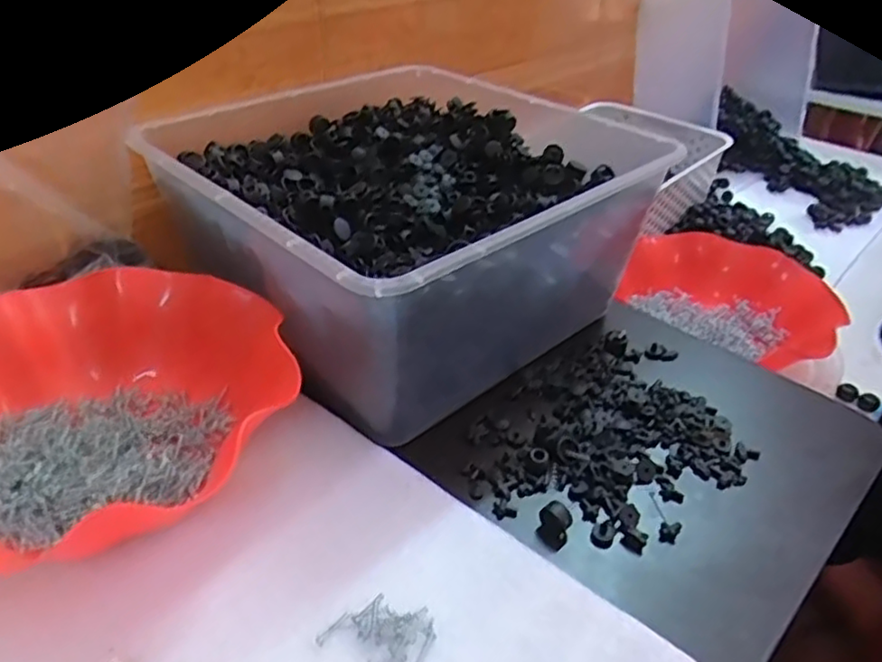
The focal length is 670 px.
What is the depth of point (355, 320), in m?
0.450
